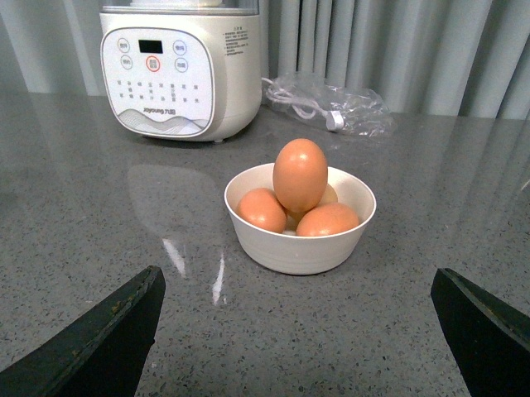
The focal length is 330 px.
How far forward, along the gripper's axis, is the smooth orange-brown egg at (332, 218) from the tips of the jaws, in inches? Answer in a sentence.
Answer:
For the fingertips to be even with the smooth orange-brown egg at (332, 218), the arm must advance 5.1 in.
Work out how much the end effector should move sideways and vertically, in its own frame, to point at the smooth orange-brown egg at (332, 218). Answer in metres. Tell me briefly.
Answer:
Move the gripper 0.041 m right and 0.062 m down.
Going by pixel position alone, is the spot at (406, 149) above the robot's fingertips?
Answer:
Yes.
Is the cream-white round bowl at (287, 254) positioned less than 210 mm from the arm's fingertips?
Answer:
yes
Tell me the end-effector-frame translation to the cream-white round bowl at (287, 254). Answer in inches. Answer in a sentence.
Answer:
The gripper should go 0.3 in right, 3.1 in down and 4.2 in forward.
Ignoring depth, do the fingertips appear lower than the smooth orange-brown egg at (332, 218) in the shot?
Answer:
Yes.
